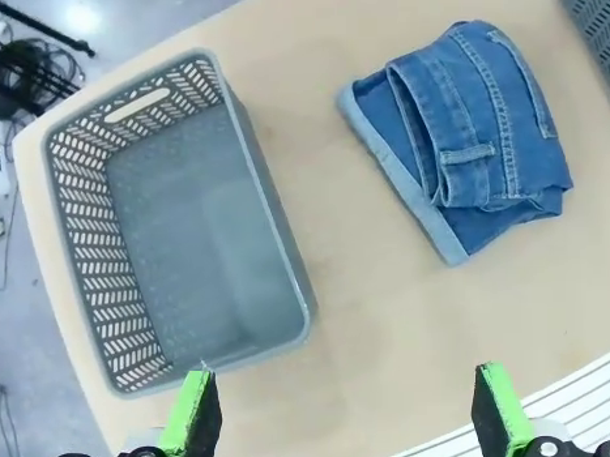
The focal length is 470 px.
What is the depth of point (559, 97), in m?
0.518
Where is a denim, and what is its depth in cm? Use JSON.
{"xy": [453, 119], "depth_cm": 45.2}
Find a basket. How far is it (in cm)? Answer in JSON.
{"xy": [598, 9], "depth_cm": 45.0}
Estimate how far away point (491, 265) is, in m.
0.512
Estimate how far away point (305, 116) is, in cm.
54.7
